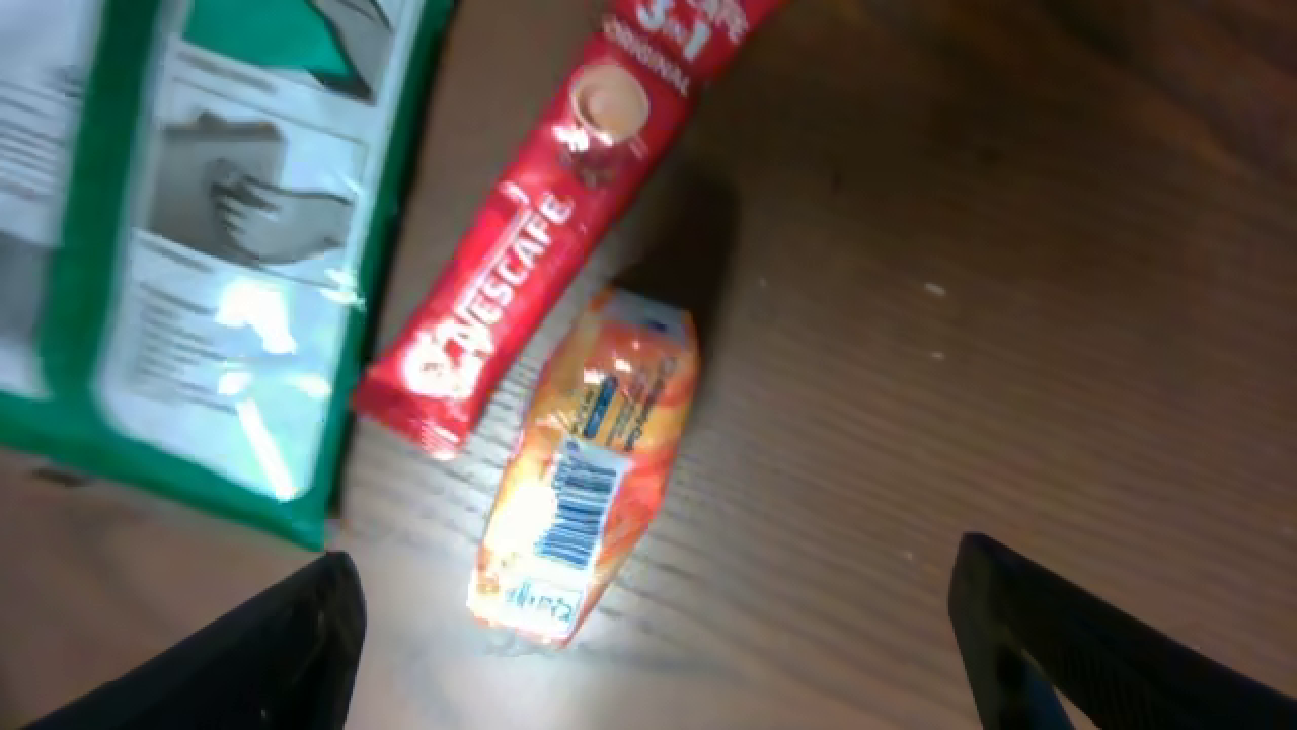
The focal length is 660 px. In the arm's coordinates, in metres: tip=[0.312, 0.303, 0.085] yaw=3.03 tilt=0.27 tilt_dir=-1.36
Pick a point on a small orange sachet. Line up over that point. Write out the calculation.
Small orange sachet: pixel (590, 457)
Where the gripper would land: (663, 483)
Gap right in the image ≈ -0.014 m
Gap up in the image ≈ 0.007 m
Image right, in the arm's axes = (cos(yaw), sin(yaw)) = (cos(3.03), sin(3.03)) = (-0.994, 0.111)
Image up, in the arm's axes = (-sin(yaw), cos(yaw)) = (-0.111, -0.994)
Move = gap right × image right + gap up × image up = -0.014 × (-0.994, 0.111) + 0.007 × (-0.111, -0.994) = (0.013, -0.009) m
New position = tip + move = (0.312, 0.303) + (0.013, -0.009) = (0.325, 0.294) m
Length of the move = √(0.013² + (-0.009)²) = 0.016 m
Lined up before the move (within 0.02 m)? 0.016 < 0.02, so yes
